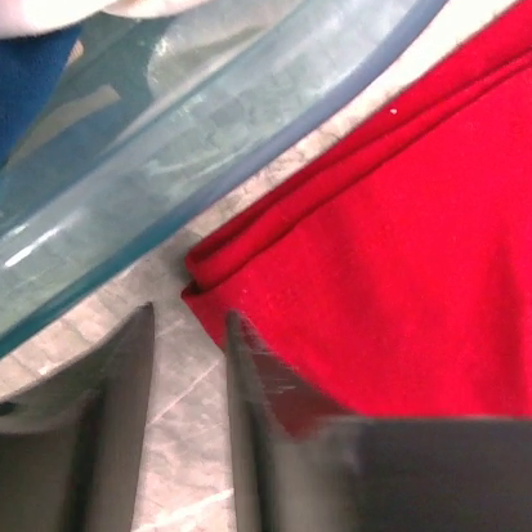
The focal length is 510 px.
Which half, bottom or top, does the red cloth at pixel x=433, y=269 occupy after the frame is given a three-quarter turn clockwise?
top
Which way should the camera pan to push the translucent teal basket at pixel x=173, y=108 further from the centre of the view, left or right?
right
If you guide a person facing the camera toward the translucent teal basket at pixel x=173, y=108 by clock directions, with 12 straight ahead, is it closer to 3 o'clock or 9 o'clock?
3 o'clock
